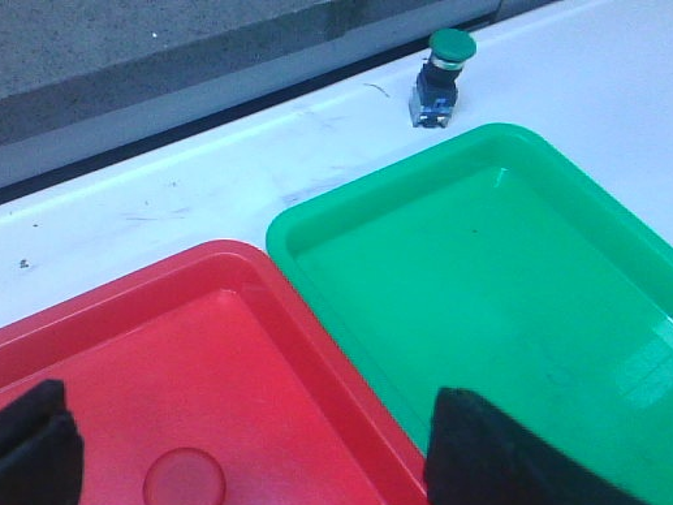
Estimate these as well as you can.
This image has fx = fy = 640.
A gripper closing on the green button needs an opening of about 3.8 cm.
